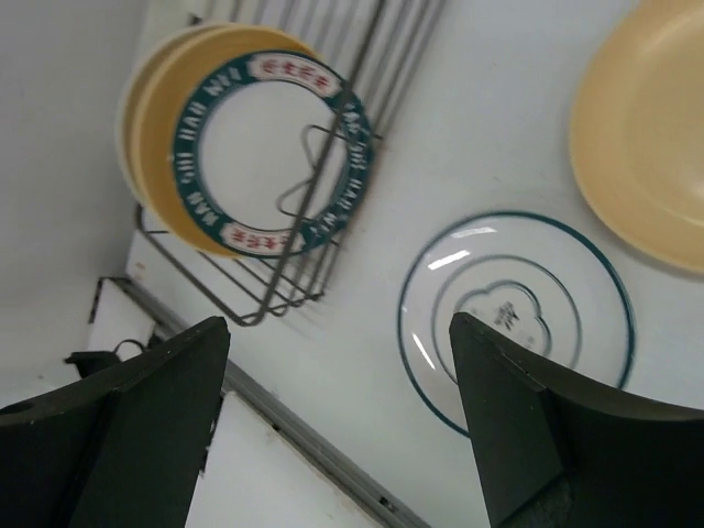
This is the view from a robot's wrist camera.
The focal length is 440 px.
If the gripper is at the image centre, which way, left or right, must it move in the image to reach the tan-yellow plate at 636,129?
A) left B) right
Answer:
B
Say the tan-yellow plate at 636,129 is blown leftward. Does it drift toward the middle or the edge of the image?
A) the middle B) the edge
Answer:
A
